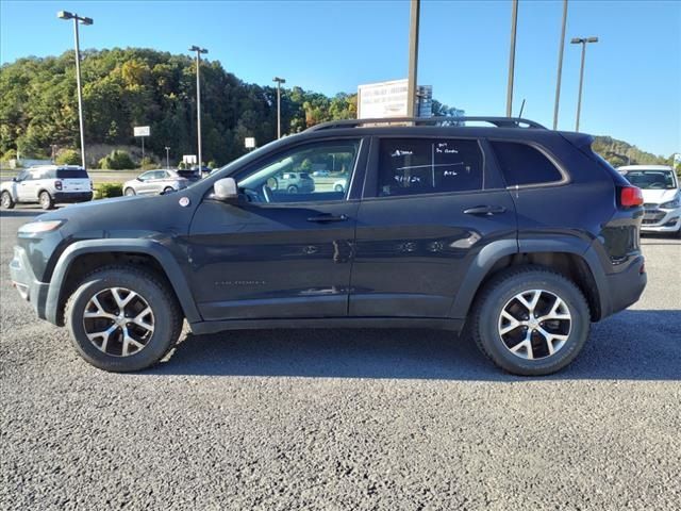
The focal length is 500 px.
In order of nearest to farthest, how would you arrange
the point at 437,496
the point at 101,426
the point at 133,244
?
the point at 437,496 < the point at 101,426 < the point at 133,244

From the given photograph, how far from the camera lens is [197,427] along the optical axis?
298 cm

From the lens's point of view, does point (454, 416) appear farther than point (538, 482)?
Yes

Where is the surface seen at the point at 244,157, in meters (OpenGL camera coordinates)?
(-0.73, 0.74, -3.78)

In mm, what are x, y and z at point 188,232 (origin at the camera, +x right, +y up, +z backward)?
(-1094, 165, -3609)

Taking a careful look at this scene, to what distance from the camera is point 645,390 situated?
3.53 m

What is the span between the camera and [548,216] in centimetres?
365

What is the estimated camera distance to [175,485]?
2.43 meters

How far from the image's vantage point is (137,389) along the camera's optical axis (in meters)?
3.50

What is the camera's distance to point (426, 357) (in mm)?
4125

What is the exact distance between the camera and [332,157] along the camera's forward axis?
384cm

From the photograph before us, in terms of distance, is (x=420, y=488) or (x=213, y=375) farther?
(x=213, y=375)

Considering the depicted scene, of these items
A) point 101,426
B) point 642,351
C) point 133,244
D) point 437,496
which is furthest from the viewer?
point 642,351

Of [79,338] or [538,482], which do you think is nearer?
[538,482]

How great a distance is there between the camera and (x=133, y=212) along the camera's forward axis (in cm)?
364

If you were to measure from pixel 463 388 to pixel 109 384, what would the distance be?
8.25 ft

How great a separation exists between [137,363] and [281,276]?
1260mm

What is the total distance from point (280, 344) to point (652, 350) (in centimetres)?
322

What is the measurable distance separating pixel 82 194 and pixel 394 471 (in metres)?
20.2

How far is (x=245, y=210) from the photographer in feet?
11.9

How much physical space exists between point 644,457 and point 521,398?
31.7 inches

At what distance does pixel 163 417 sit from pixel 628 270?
11.3 feet

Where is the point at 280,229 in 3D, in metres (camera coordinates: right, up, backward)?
(-0.43, 0.19, -3.60)
